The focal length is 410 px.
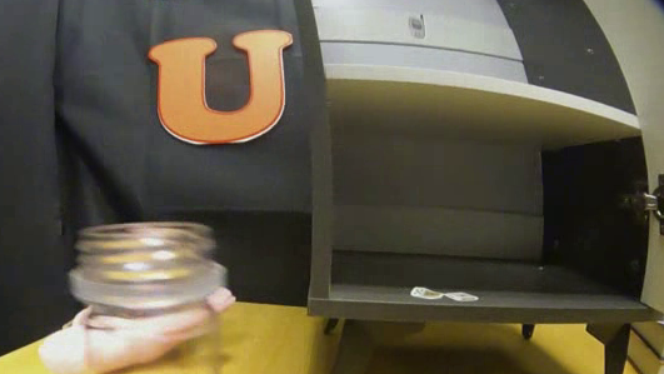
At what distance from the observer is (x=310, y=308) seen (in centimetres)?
30.6

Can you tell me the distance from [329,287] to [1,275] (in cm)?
67.0

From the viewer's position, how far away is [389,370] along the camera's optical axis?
435mm

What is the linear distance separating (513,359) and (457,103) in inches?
15.31

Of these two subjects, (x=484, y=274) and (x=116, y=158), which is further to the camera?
(x=116, y=158)

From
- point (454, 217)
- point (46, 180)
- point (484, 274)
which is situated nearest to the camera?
point (484, 274)

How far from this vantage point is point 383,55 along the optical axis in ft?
1.92

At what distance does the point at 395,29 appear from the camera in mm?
591

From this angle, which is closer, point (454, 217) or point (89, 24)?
point (454, 217)

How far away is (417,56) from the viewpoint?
0.59 metres

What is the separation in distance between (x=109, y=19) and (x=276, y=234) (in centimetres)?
69.9

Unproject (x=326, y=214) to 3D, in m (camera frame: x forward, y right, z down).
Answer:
(0.328, -0.004, 0.025)

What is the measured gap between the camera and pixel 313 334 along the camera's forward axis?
0.55m

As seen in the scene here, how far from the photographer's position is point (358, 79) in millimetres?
306

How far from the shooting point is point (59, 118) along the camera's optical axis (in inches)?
29.28

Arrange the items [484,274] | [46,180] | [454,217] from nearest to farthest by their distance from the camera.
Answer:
[484,274], [454,217], [46,180]

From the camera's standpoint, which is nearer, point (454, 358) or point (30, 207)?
point (454, 358)

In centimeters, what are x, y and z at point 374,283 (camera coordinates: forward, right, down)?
(37.1, 4.3, 9.9)

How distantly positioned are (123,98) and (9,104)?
0.802 ft

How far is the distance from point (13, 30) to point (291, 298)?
88.0 cm

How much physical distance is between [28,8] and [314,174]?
0.87 meters

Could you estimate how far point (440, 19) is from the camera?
0.60 meters

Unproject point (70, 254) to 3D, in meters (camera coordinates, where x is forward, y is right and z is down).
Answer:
(0.723, -0.564, 0.151)
